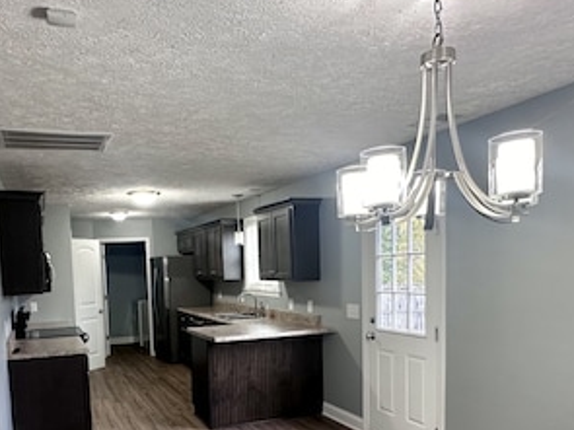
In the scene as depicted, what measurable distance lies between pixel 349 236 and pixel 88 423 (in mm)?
2740

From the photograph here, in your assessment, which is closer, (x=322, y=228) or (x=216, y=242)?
(x=322, y=228)

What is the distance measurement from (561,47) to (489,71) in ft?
0.96

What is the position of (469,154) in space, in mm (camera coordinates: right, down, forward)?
(1141, -337, 3601)

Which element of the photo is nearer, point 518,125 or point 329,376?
point 518,125

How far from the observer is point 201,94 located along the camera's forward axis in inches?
107

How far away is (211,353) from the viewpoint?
4399 mm

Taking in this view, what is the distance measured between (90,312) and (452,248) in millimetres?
5574

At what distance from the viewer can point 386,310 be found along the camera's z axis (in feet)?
13.8

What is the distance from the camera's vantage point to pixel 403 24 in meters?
2.14

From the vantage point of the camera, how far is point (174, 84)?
2.56 meters

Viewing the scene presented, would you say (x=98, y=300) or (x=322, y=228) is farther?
(x=98, y=300)

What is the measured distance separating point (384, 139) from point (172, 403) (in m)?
3.49

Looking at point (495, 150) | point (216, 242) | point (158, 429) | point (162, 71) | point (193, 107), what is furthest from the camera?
point (216, 242)

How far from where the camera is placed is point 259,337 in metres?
4.54

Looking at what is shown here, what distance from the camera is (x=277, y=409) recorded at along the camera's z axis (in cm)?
464

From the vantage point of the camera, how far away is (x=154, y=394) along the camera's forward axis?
560 centimetres

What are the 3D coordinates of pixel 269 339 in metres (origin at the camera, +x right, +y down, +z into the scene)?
(-0.19, 1.20, 4.65)

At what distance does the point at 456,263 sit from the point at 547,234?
0.66 m

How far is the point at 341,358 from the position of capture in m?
4.66

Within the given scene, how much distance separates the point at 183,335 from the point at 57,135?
4838mm

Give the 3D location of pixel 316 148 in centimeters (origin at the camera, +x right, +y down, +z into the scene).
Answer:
(18, -46, 409)

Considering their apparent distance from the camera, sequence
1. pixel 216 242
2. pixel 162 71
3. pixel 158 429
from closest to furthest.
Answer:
pixel 162 71 < pixel 158 429 < pixel 216 242
